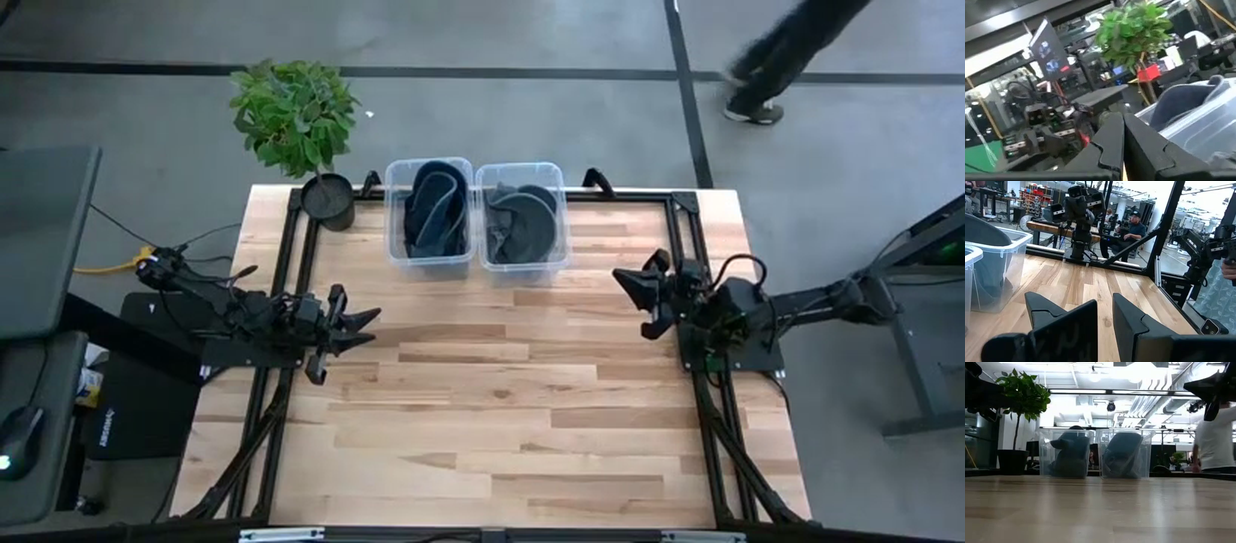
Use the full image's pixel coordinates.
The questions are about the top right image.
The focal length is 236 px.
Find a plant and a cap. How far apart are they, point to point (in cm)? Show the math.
Plant: at (1135, 27), depth ≈ 63.8 cm
Cap: at (1180, 99), depth ≈ 45.6 cm
Offset across the image ≈ 19.4 cm
Depth offset = 63.8 − 45.6 = 18.2 cm
Straight-line distance = √(offset across the image² + depth offset²) = √(19.4² + 18.2²) = 26.6 cm
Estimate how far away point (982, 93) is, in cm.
385.6
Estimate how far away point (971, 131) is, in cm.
382.4
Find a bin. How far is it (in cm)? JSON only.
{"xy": [1229, 117], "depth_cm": 41.8}
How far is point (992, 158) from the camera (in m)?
3.399
